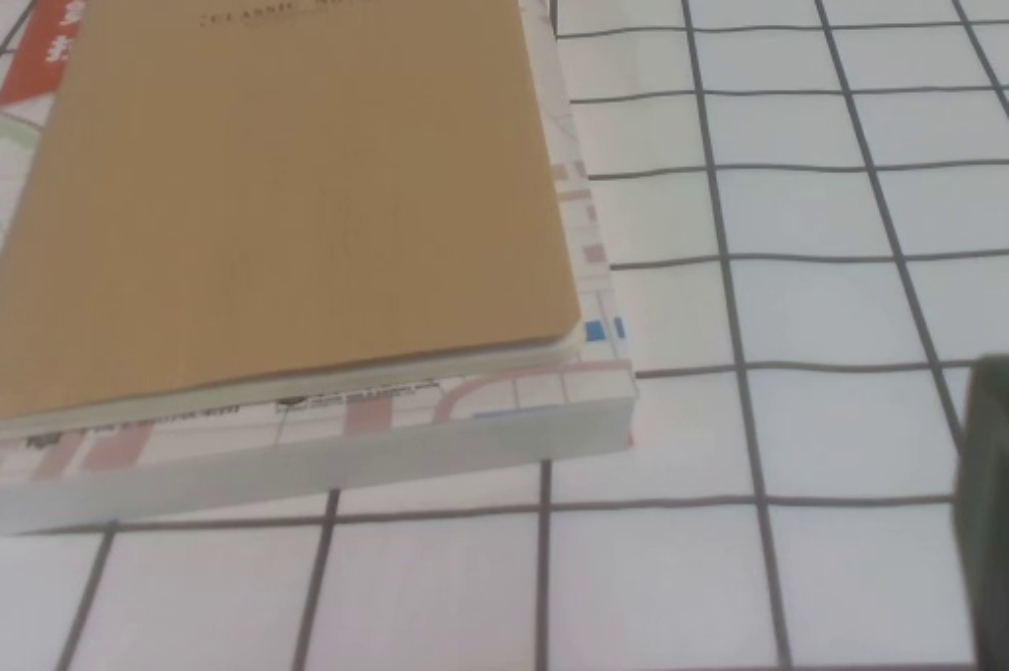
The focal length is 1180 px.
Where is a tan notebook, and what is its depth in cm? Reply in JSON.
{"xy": [287, 195], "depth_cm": 31.0}
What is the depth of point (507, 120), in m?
0.329
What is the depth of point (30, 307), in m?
0.288
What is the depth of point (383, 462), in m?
0.268
